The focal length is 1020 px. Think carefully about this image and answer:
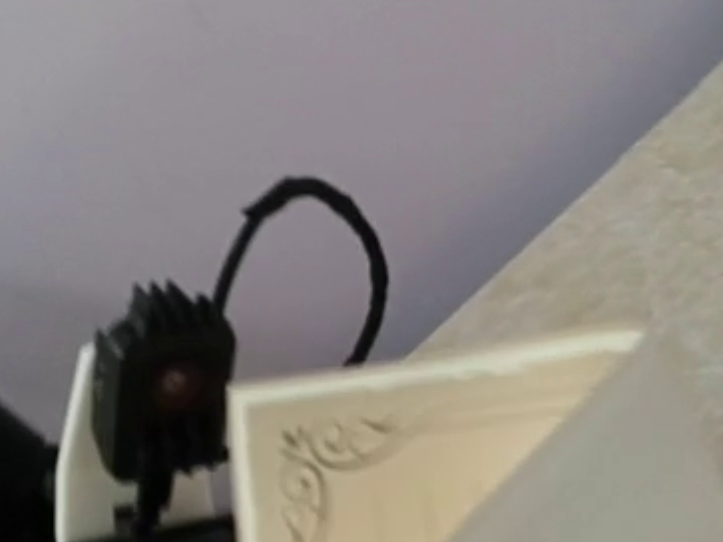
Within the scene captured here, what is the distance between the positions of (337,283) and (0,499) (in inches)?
18.85

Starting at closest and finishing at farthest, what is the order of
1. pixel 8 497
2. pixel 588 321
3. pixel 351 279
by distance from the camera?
pixel 8 497 → pixel 588 321 → pixel 351 279

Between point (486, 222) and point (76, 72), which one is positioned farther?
point (486, 222)

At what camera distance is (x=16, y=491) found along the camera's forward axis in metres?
0.346

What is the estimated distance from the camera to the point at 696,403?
55.8 cm

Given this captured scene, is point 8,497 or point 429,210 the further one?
point 429,210

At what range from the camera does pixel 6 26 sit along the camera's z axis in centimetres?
66.4

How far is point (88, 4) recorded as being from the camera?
2.220ft

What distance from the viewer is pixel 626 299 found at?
66.3cm

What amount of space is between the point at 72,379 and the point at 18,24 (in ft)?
0.887

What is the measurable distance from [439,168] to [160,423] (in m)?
0.544

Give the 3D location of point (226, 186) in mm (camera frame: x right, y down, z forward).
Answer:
(-101, -63, 750)

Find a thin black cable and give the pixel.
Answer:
(301, 188)

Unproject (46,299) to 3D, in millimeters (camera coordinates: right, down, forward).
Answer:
(-234, 21, 737)

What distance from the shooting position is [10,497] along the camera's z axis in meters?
0.344

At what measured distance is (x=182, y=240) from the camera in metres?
0.754

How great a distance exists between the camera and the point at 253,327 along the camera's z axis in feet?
2.603

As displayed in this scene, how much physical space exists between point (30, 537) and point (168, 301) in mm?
134
